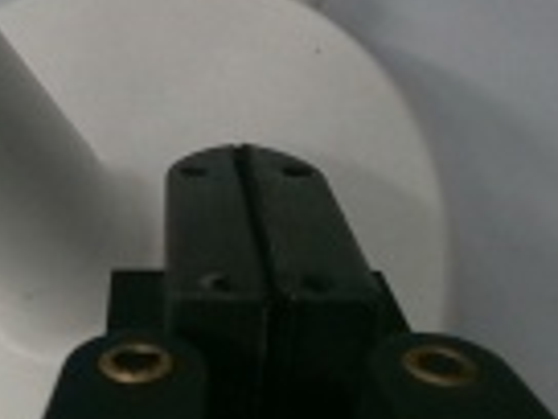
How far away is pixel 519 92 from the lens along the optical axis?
0.153 m

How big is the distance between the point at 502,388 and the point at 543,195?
0.082 metres

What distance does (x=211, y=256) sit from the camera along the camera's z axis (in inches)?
3.12

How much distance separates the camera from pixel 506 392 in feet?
0.227

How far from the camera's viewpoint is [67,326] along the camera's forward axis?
10.0 cm

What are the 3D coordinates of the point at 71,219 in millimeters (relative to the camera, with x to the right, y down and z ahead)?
(-19, 1, 81)

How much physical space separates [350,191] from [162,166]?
0.027 m

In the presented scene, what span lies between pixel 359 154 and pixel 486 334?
0.037m

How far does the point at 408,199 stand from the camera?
4.65 inches

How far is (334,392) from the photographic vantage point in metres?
0.075

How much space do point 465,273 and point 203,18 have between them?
56mm

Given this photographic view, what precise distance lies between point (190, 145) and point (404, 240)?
32 mm

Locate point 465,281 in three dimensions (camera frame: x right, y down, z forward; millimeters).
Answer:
(28, 11, 143)

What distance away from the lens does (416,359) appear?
0.073m

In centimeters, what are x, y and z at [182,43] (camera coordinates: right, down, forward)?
(-1.5, -2.5, 13.4)

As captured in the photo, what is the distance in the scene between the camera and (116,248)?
9.1cm

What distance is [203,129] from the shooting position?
127 mm
